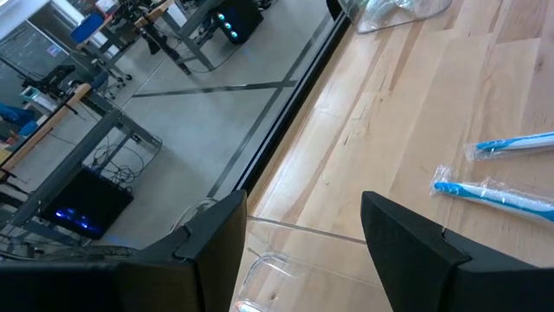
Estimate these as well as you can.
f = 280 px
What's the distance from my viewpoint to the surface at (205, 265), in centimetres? 6.7 centimetres.
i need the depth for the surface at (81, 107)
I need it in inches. 113.2 inches.
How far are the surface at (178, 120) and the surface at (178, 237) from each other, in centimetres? 330.5 centimetres.
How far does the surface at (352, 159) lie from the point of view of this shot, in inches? 13.3 inches.
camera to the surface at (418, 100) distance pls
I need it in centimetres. 33.6 centimetres.
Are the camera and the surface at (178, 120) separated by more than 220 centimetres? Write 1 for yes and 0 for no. 1
